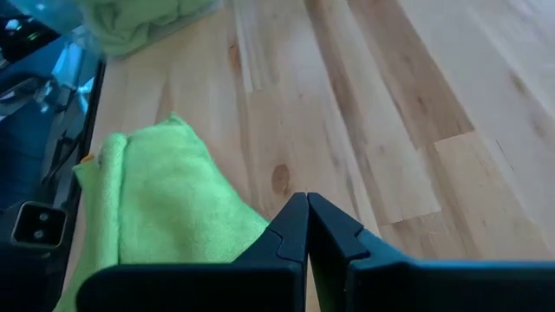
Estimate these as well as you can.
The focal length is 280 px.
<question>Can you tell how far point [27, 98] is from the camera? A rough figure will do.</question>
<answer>about 145 centimetres</answer>
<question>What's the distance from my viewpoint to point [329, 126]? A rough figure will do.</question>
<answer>about 25 centimetres</answer>
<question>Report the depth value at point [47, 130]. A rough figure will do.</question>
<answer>about 162 centimetres</answer>
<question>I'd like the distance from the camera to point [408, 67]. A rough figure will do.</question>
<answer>about 24 centimetres</answer>
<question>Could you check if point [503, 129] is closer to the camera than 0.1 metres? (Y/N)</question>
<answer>N</answer>
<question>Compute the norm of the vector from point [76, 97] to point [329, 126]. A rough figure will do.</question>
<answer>about 206 centimetres</answer>
